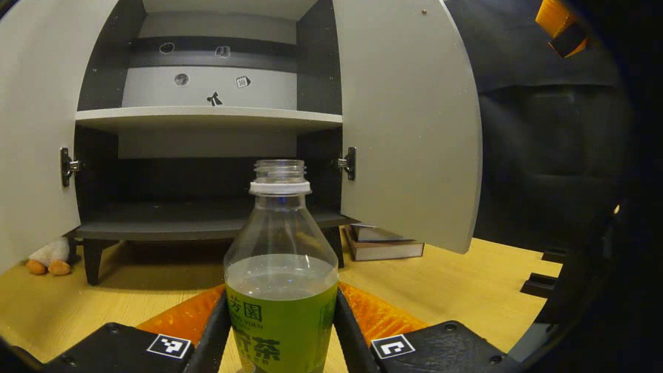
The estimated depth of point x=282, y=40 from the camera is sixty-one centimetres.
Point x=252, y=50 sits fifty-seven centimetres from the camera.
Measured from the camera, point x=133, y=37 is thirty-three centimetres away.
Comparing point x=271, y=261 and point x=415, y=269, the smaller distance from the camera belongs to point x=271, y=261.
From the lens, point x=199, y=319 is about nine centimetres away.
The segment joining point x=133, y=37 and point x=252, y=50 has a length of thirty-six centimetres.
Point x=324, y=147 appears at a camera distance of fifty centimetres.
